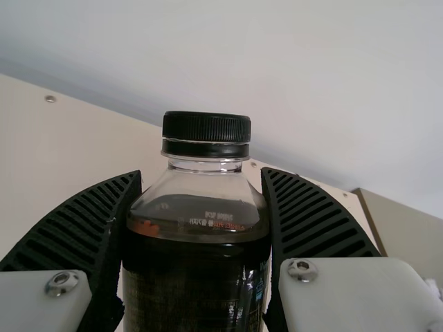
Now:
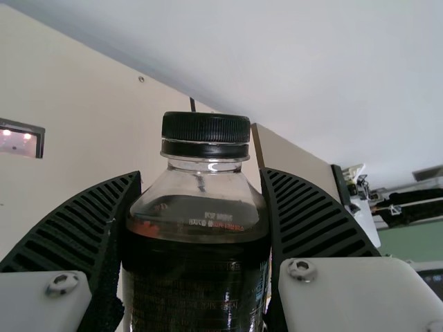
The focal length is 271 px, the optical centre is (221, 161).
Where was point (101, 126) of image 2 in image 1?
hidden
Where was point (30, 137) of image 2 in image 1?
hidden
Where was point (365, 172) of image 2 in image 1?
out of view
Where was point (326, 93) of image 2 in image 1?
out of view
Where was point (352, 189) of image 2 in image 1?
out of view
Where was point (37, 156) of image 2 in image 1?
hidden
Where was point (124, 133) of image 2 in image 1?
hidden
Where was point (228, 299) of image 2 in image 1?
moved
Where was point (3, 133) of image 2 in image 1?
hidden
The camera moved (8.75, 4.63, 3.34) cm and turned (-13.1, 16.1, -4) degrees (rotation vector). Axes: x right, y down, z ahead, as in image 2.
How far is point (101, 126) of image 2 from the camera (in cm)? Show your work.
In image 1: hidden, so can't triangulate
Depth by eye: about 47.0 cm
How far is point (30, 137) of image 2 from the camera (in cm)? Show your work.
In image 1: hidden, so can't triangulate
Depth by eye: about 37.7 cm
